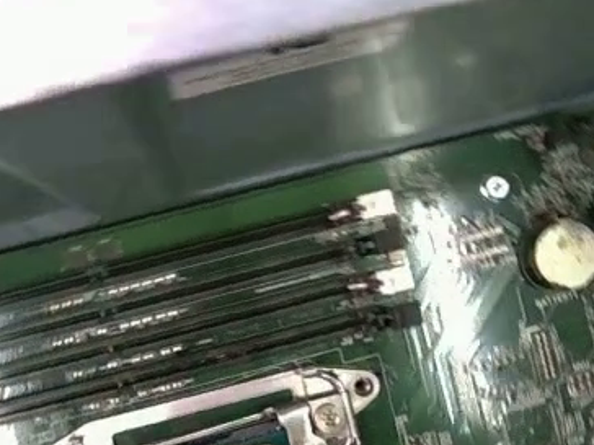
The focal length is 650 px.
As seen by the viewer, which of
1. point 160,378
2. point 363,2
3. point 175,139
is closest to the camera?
point 363,2

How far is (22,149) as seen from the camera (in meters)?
0.087

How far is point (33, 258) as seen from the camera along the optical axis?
0.584 feet

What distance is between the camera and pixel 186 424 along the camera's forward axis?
0.179 metres

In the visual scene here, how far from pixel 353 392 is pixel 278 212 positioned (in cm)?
5.6

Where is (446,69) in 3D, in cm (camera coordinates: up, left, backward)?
(2.5, -2.4, -11.1)

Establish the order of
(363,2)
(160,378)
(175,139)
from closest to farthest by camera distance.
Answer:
(363,2) < (175,139) < (160,378)

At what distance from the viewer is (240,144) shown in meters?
0.129

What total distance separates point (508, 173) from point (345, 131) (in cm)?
7.5

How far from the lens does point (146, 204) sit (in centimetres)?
17.2

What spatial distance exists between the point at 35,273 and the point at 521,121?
148 millimetres

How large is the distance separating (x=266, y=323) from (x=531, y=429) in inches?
3.36

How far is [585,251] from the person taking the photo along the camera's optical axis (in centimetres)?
19.5

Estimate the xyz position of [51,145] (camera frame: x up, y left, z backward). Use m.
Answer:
(0.011, 0.034, -0.089)

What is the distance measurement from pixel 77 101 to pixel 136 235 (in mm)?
112

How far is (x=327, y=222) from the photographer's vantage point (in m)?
0.187

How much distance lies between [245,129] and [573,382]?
13.8cm

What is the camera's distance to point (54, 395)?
17.6 centimetres

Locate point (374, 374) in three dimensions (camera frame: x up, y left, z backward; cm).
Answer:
(-4.5, -2.2, -19.0)

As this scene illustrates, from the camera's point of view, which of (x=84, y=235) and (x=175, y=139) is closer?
(x=175, y=139)

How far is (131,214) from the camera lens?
18.2 centimetres

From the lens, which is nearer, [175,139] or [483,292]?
[175,139]
